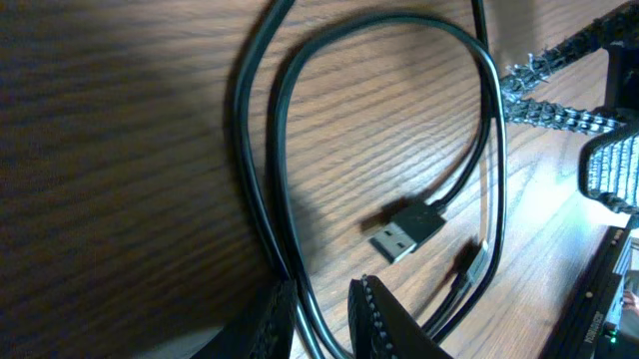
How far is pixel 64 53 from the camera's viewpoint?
0.199 feet

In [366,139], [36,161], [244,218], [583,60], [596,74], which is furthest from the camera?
[596,74]

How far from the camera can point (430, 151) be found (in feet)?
0.465

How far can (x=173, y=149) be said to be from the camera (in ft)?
0.247

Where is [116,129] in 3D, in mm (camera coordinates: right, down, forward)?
(-43, -11, 68)

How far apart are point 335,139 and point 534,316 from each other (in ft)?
0.889

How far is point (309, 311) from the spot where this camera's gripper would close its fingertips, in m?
0.014

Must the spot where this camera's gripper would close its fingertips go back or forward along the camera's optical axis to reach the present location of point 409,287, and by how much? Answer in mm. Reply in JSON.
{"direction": "forward", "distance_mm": 50}

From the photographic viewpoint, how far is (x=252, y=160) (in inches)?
3.41

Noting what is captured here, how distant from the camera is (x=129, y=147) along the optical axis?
70 millimetres

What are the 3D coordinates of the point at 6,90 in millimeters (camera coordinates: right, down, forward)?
(-56, -16, 57)

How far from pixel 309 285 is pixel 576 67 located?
0.948ft

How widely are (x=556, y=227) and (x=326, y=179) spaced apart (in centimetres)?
26.8

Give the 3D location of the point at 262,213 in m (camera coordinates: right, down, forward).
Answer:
(-0.017, 0.009, 0.090)

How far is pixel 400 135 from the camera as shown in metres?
0.128

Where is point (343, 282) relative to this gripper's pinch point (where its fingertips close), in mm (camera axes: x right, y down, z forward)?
(9, 3, 22)

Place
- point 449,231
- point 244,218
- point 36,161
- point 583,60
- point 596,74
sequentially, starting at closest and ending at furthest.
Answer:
1. point 36,161
2. point 244,218
3. point 449,231
4. point 583,60
5. point 596,74

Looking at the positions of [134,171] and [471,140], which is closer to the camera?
[134,171]

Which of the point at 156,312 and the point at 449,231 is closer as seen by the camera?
the point at 156,312

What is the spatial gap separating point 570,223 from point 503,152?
0.193m

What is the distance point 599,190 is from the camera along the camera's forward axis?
8.3 centimetres

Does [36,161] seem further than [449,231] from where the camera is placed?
No

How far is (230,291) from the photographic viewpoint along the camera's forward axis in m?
0.089

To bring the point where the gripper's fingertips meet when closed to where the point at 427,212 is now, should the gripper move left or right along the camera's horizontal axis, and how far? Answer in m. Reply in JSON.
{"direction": "right", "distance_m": 0.044}

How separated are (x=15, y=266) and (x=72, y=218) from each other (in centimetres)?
1.2

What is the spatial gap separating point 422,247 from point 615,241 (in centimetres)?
43.1

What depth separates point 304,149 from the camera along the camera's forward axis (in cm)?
9.9
